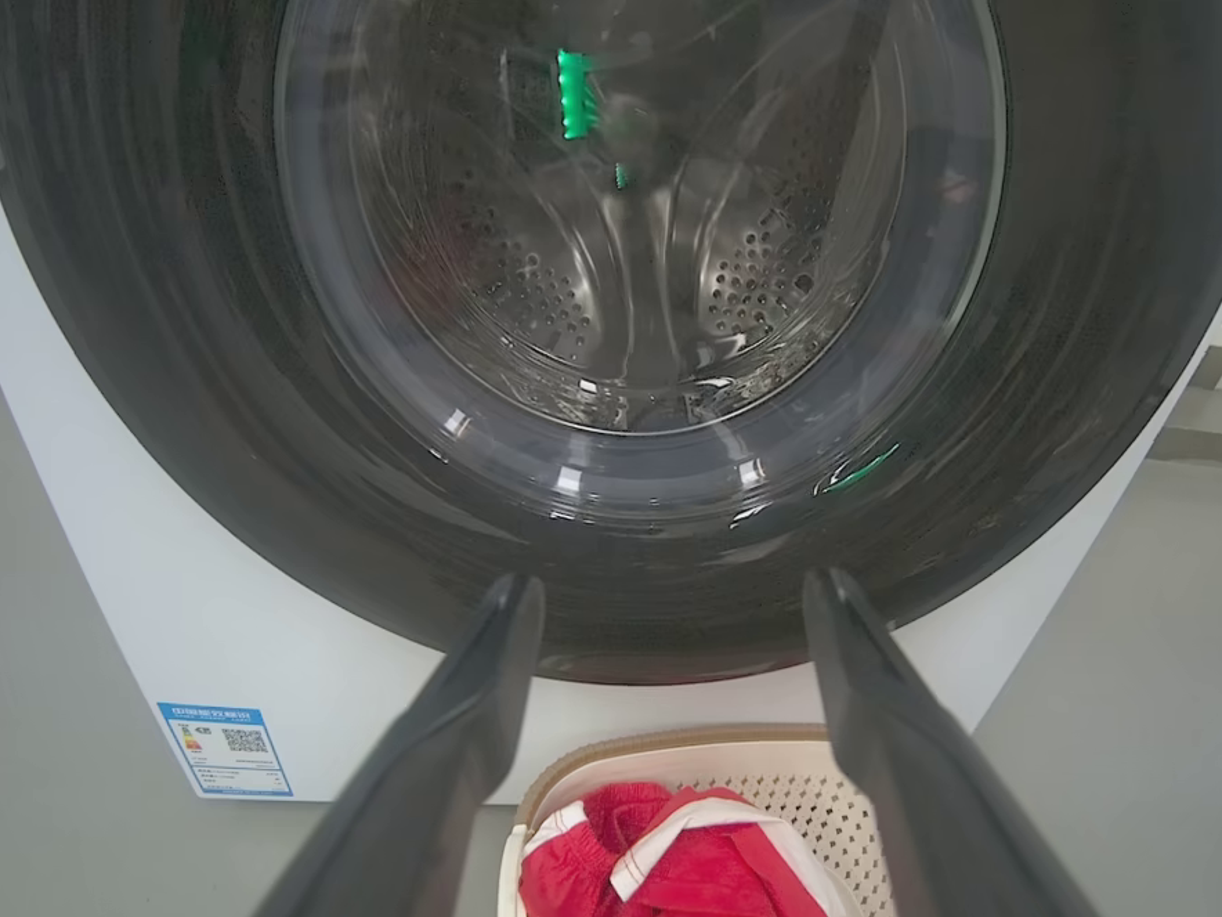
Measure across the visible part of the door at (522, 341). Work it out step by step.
Real size ≈ 47.2 cm
Opposite edges: (69, 341), (1200, 341)
Size in pixels = 1200 - 69 = 1131 px
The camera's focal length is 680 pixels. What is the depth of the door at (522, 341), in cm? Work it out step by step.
Depth = focal length · real size / size in pixels = 680 · 47.2 / 1131 = 28.4 cm
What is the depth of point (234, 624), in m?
0.40
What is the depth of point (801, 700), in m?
0.48
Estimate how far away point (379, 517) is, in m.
0.33
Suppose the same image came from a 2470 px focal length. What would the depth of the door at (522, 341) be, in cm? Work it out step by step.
Depth = focal length · real size / size in pixels = 2470 · 47.2 / 1131 = 103.1 cm
